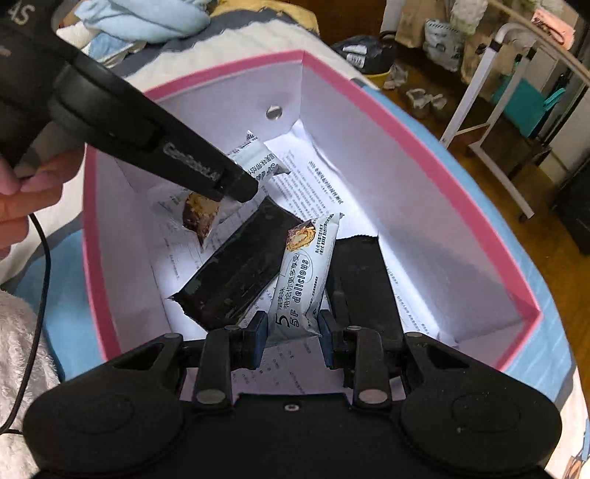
Q1. Give me the range from the camera to point (112, 301). Tell me briefly.
A1. 0.119 meters.

Q2. Which is closer to the camera if you compare point (393, 186) and point (460, 292)? Tell me briefly.
A2. Point (460, 292), by the look of it.

Q3. Estimate depth: point (333, 85). Tell me briefly.
A3. It's roughly 0.199 meters from the lens.

Q4. So is point (502, 398) further from the camera than 0.081 meters, would you say?
A4. nope

Q5. depth of point (129, 74)
Tell me briefly.
A5. Close to 0.396 meters.

Q6. depth of point (225, 99)
Tell me briefly.
A6. Somewhere near 0.223 meters.

Q7. Roughly how far is point (333, 85) from point (112, 301) in the actual scene? Tell me briefly.
A7. Somewhere around 0.226 meters.

Q8. What is the Euclidean distance between point (129, 74) and point (502, 398)? Tell me briefly.
A8. Looks like 0.656 meters.

